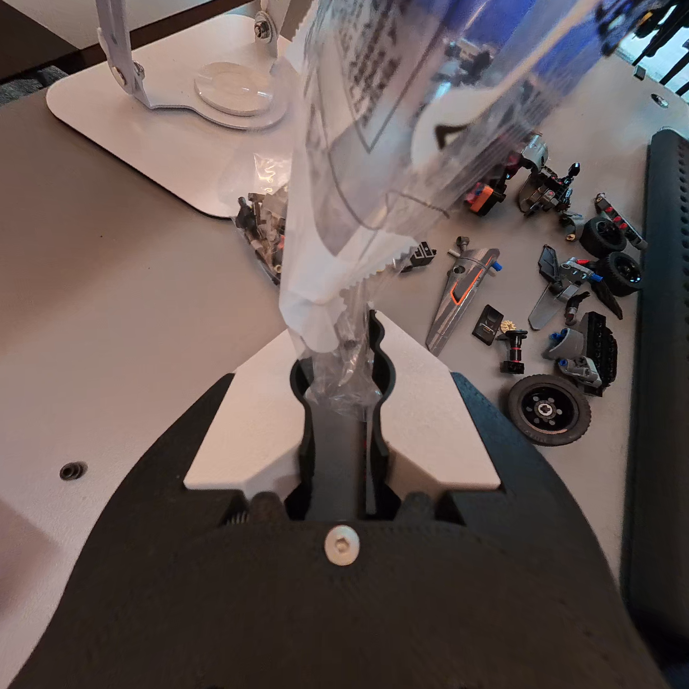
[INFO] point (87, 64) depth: 23 centimetres
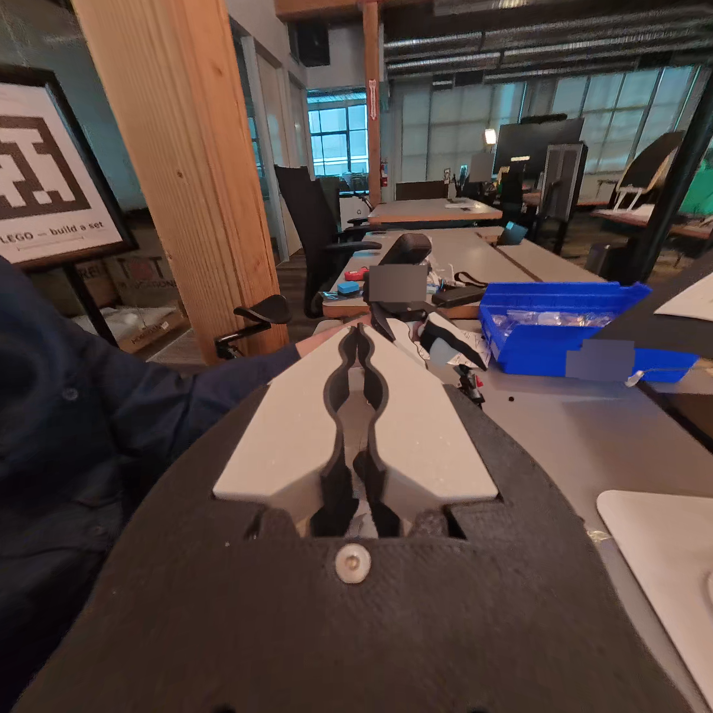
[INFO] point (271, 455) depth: 7 centimetres
